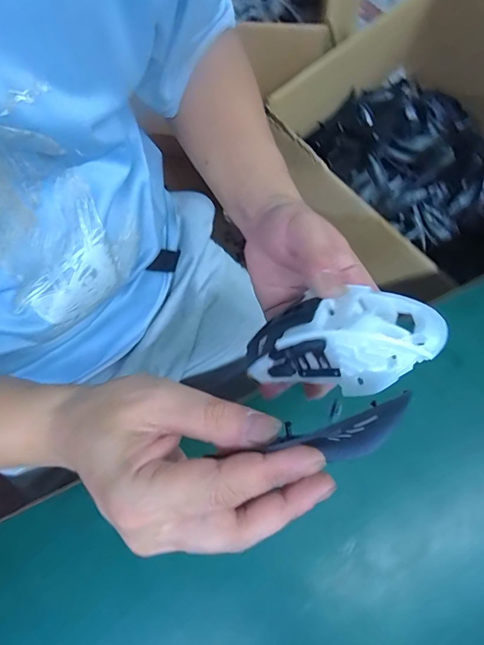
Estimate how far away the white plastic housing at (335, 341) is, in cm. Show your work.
Endpoints: (262, 327), (439, 354)
True size ≈ 10.3 cm
Apparent size = √((439 − 262)² + (354 − 327)²) = 179 px
Focal length ≈ 390 px
Distance = focal length × true size / apparent size = 390 × 10.3 / 179 = 22.4 cm
